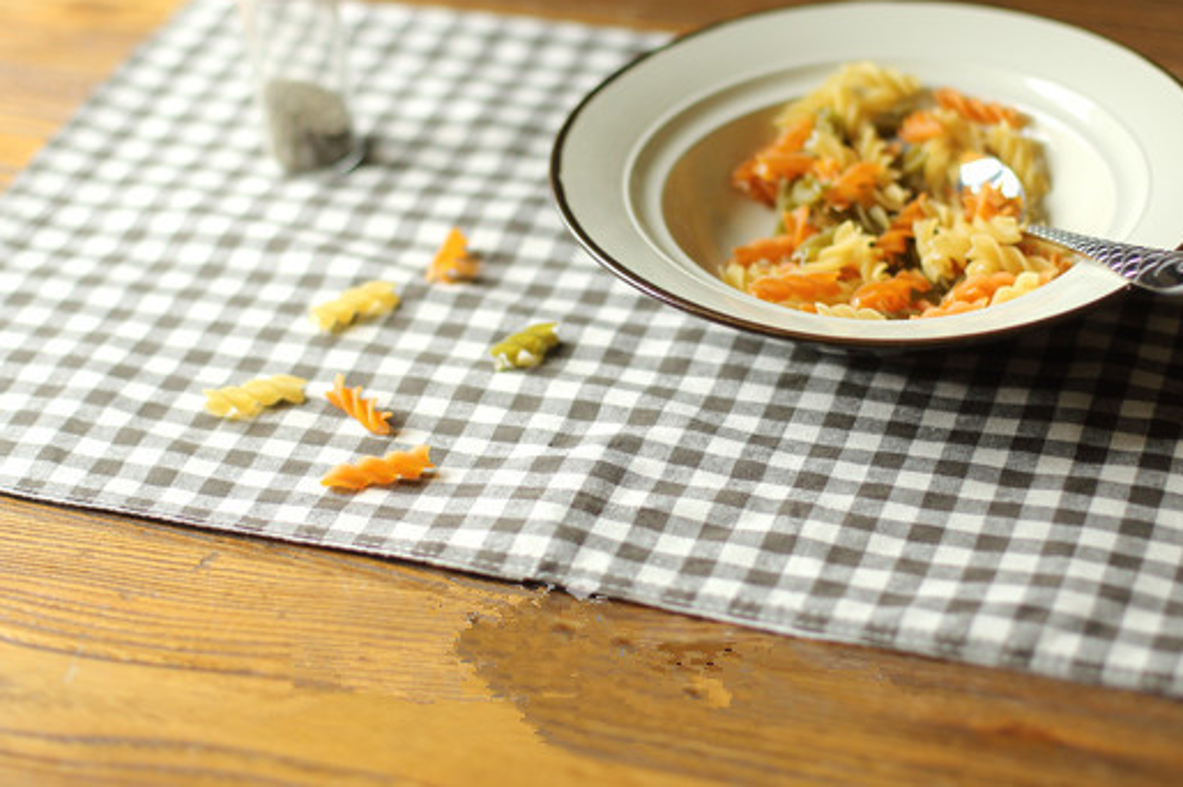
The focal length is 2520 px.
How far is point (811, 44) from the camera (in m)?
0.910
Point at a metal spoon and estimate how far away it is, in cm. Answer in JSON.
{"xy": [1098, 247], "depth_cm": 78.0}
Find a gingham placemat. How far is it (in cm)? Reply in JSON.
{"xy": [638, 394], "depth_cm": 81.0}
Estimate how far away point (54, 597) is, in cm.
75.2
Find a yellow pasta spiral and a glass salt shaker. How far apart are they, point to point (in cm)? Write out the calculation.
Yellow pasta spiral: pixel (254, 396), depth ≈ 81.3 cm
Glass salt shaker: pixel (295, 44), depth ≈ 94.2 cm
Difference in the image plane ≈ 12.5 cm
Depth difference = 94.2 - 81.3 = 12.9 cm
Distance = √(difference in the image plane² + depth difference²) = √(12.5² + 12.9²) = 18.0 cm
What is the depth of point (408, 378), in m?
0.824
